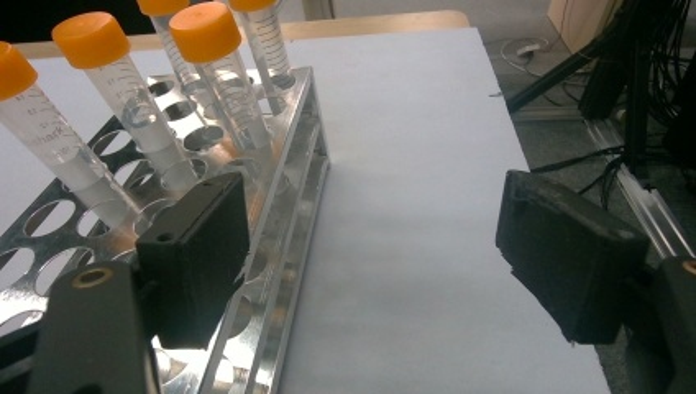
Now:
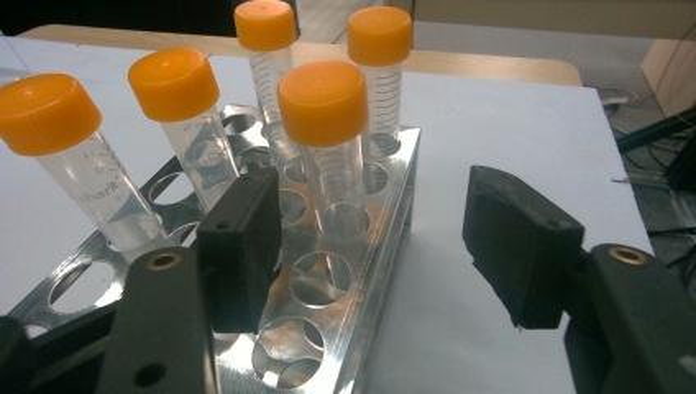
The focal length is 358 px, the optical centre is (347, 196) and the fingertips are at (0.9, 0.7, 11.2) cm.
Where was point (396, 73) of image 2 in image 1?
[270, 15]
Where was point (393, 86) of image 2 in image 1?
[269, 28]
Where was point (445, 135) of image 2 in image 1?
[354, 84]
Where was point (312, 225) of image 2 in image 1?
[229, 144]
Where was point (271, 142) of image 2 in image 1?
[189, 95]
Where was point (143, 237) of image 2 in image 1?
[93, 175]
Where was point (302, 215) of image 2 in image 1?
[220, 139]
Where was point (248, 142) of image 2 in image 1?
[171, 99]
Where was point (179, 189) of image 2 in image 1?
[120, 142]
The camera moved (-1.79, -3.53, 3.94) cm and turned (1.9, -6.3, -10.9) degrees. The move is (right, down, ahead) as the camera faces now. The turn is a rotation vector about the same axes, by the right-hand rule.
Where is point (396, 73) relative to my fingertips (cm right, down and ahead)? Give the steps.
In image 1: (270, 15)
Lens distortion: small
Corrected for the turn = (270, 15) rotated by (-1.9, 6.3, 10.9) degrees = (344, 24)
Shift in x = 344 − 396 = -52 px
Pixels from centre = 344 − 347 = -3 px
Depth = (focal length × move right − pixels from centre × move ahead) ÷ shift = (358 × (-1.79) − (-3) × 3.94) ÷ (-52) = (-640.82 − (-11.82)) ÷ (-52) = -629 ÷ (-52) = 12.1 cm
Right of the camera = (x − centre x) × depth ÷ focal length = (396 − 347) × 12.1 ÷ 358 = 1.7 cm
Down from the camera = (y − centre y) × depth ÷ focal length = (73 − 196) × 12.1 ÷ 358 = -4.2 cm
Offset = (right, down, depth) − fingertips = (1.7, -4.2, 12.1) − (0.9, 0.7, 11.2) = (0.8, -4.9, 0.9) cm
If I closed now, would that point be between the fingertips? no
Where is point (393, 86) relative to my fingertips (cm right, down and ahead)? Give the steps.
In image 1: (269, 28)
Lens distortion: small
Corrected for the turn = (269, 28) rotated by (-1.9, 6.3, 10.9) degrees = (341, 37)
Shift in x = 341 − 393 = -52 px
Pixels from centre = 341 − 347 = -6 px
Depth = (focal length × move right − pixels from centre × move ahead) ÷ shift = (358 × (-1.79) − (-6) × 3.94) ÷ (-52) = (-640.82 − (-23.64)) ÷ (-52) = -617.18 ÷ (-52) = 11.9 cm
Right of the camera = (x − centre x) × depth ÷ focal length = (393 − 347) × 11.9 ÷ 358 = 1.5 cm
Down from the camera = (y − centre y) × depth ÷ focal length = (86 − 196) × 11.9 ÷ 358 = -3.7 cm
Offset = (right, down, depth) − fingertips = (1.5, -3.7, 11.9) − (0.9, 0.7, 11.2) = (0.6, -4.4, 0.7) cm
If I closed now, would that point be between the fingertips? no
